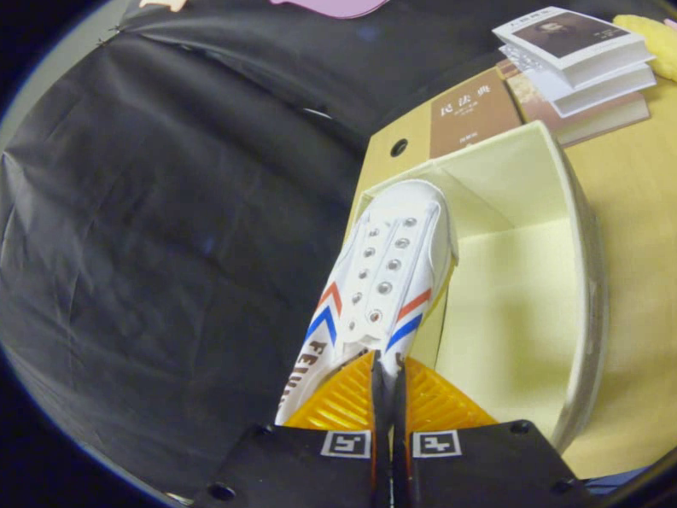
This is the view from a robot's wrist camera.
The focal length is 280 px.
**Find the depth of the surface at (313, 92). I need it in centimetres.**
Roughly 81.6 cm.

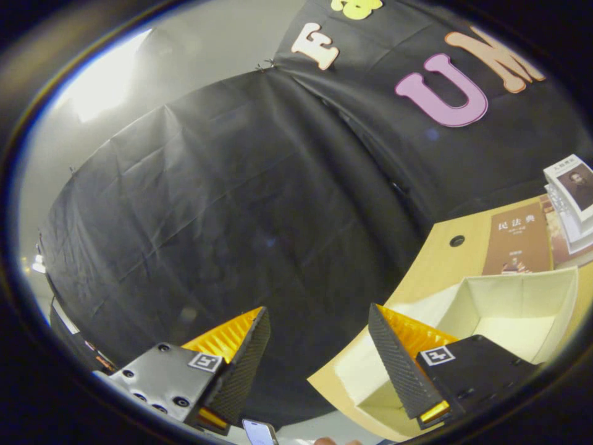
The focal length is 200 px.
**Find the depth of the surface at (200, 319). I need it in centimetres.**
Roughly 56.1 cm.

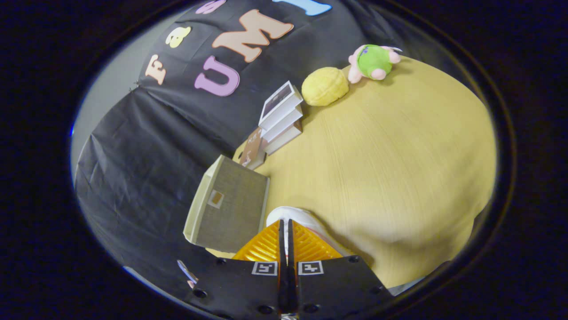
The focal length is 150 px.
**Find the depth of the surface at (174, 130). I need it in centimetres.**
Roughly 90.0 cm.

